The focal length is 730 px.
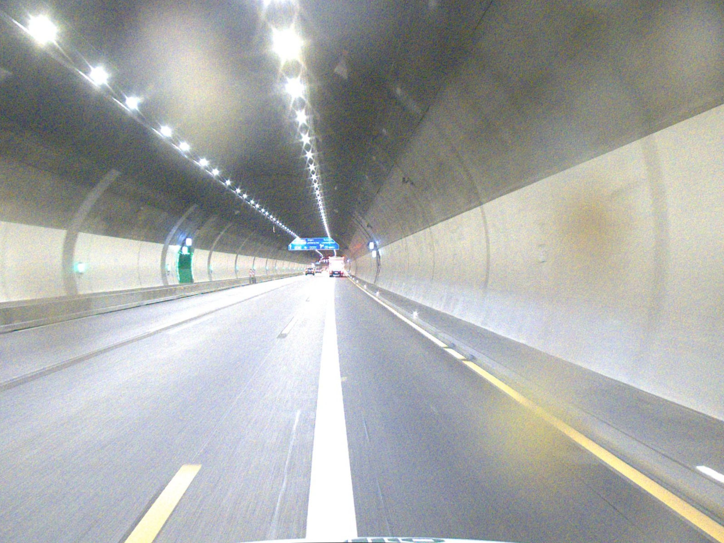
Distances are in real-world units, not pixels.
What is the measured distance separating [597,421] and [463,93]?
9392 millimetres

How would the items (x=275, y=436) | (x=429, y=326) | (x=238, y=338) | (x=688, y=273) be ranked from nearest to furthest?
(x=275, y=436)
(x=688, y=273)
(x=238, y=338)
(x=429, y=326)

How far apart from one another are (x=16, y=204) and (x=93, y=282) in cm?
1099

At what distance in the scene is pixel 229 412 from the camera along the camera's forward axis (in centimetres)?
769

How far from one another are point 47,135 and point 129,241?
19092 millimetres

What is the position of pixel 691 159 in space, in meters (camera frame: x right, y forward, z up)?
(3.69, 8.25, 1.20)

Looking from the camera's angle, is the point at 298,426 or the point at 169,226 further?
the point at 169,226

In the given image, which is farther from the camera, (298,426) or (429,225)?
(429,225)

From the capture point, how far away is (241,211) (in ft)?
237

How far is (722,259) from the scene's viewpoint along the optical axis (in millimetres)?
7765

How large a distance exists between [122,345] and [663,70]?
10.3m

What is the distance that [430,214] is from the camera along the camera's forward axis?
27.7m

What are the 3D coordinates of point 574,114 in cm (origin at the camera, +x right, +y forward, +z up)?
(320, 1103, 225)

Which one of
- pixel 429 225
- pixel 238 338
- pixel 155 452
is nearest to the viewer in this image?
pixel 155 452

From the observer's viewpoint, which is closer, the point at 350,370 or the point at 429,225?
the point at 350,370

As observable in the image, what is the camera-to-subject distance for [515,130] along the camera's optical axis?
1398 cm

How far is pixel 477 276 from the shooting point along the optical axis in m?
20.5

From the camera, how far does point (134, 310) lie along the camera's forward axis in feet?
82.0

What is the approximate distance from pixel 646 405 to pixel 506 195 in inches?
355

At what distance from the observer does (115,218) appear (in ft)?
132

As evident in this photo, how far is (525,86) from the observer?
40.2 feet

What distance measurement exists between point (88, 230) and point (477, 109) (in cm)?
2757

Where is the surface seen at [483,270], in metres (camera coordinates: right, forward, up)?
(3.26, 19.72, 0.02)
